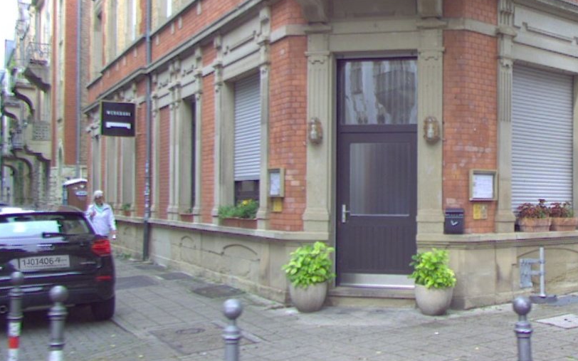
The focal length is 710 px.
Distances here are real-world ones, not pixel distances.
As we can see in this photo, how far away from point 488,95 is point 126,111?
10400mm

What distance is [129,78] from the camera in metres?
18.2

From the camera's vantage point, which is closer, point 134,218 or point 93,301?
point 93,301

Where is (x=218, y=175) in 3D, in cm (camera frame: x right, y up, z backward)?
(-117, 9, -1256)

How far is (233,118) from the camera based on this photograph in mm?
12594

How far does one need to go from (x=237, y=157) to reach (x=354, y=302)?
3.88 meters

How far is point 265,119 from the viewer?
417 inches

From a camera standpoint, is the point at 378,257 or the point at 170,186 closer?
the point at 378,257

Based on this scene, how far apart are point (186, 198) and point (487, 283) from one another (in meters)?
7.39

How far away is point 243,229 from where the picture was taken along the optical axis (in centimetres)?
1127

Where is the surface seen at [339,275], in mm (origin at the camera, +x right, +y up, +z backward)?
(728, -1289, -10008)

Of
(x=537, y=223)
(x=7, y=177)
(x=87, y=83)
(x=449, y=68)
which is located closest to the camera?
(x=449, y=68)

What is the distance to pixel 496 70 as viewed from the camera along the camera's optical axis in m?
9.46

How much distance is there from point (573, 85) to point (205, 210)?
683 centimetres

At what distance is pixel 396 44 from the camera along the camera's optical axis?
31.0 ft

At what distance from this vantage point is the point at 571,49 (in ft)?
34.1

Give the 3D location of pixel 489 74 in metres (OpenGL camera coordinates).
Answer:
(2.73, 1.40, -9.38)

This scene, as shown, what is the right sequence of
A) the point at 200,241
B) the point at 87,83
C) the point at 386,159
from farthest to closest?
the point at 87,83, the point at 386,159, the point at 200,241

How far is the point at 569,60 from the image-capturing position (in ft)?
34.2

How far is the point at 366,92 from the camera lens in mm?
11641

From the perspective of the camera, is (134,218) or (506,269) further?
(134,218)

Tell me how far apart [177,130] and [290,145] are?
5.57m

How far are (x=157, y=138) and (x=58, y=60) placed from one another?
1847 cm
